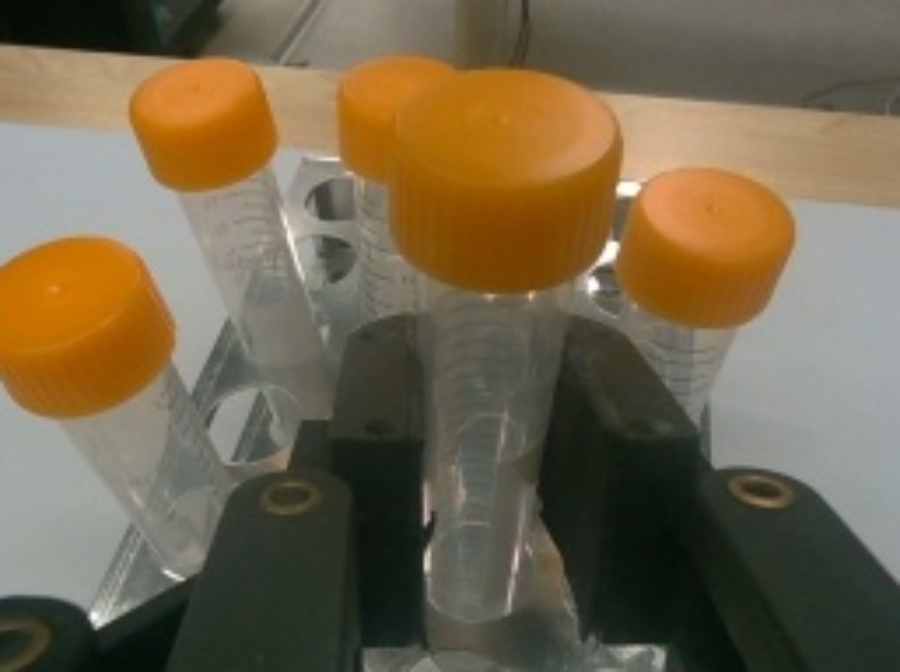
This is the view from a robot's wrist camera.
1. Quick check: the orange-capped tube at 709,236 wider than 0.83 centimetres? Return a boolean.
true
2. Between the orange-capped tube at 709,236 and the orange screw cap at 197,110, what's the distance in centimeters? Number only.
7.4
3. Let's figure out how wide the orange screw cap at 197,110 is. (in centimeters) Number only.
2.0
